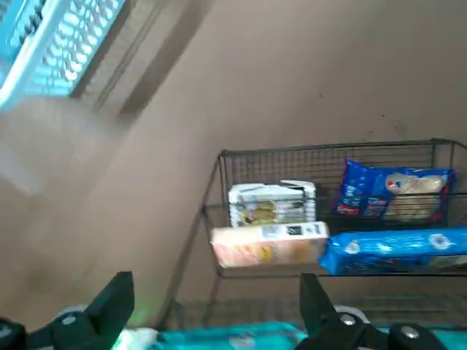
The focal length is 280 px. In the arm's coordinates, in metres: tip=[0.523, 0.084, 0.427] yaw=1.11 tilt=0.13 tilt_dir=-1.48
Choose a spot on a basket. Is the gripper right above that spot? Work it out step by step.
Basket: pixel (51, 38)
Going straight down, the gripper lands at: (253, 165)
Offset right in the image ≈ -0.278 m
Offset up in the image ≈ 0.205 m
Image right, in the arm's axes = (cos(yaw), sin(yaw)) = (cos(1.11), sin(1.11)) = (0.445, 0.896)
Image up, in the arm's axes = (-sin(yaw), cos(yaw)) = (-0.896, 0.445)
Move = offset right · image right + offset up · image up = -0.278 · (0.445, 0.896) + 0.205 · (-0.896, 0.445) = (-0.307, -0.158) m
Target = tip + move = (0.523, 0.084) + (-0.307, -0.158) = (0.216, -0.074) m
Distance to move = √((-0.307)² + (-0.158)²) = 0.345 m
Lined up (within 0.02 m)? 0.345 ≥ 0.02, so no
